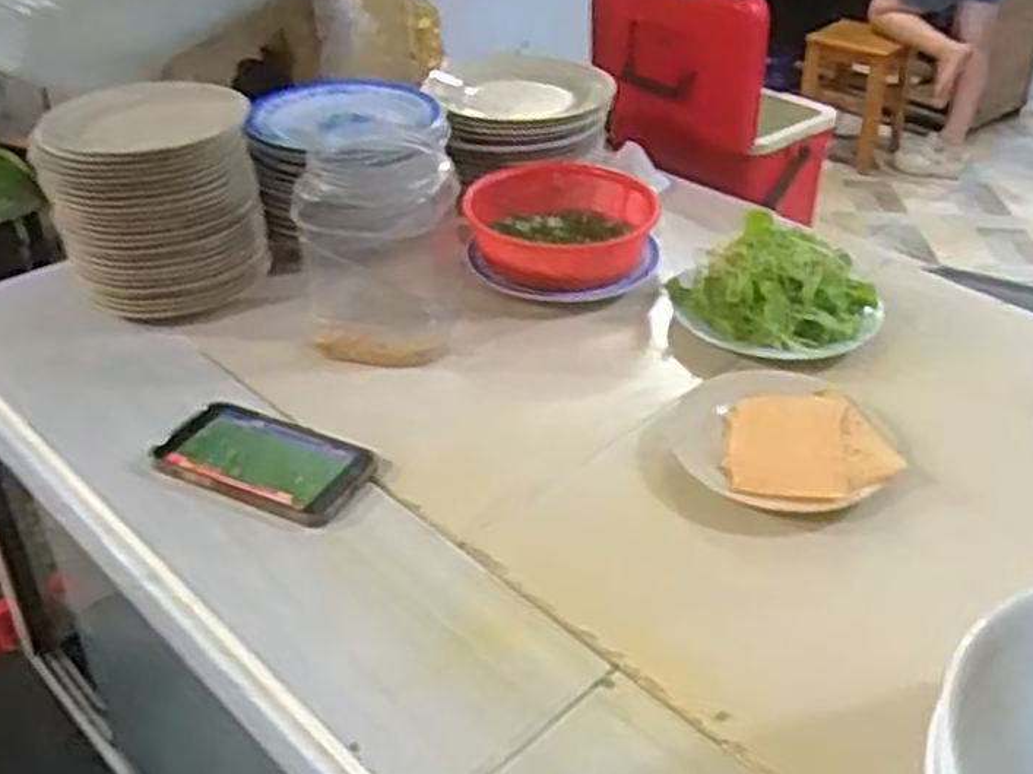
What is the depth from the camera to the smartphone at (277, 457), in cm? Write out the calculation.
Opposite edges: (173, 430), (356, 494)
Real span across the view: about 14.7 cm
Span in pixels = sqrt((356 - 173)^2 + (494 - 430)^2) = 194 px
Focal length: about 1060 px
Depth = focal length * real span / span in pixels = 1060 * 14.7 / 194 = 80.3 cm
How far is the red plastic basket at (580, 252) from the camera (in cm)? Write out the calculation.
Opposite edges: (459, 212), (659, 212)
Real span across the view: about 20.5 cm
Span in pixels = 659 - 459 = 200 px
Depth = focal length * real span / span in pixels = 1060 * 20.5 / 200 = 108.7 cm
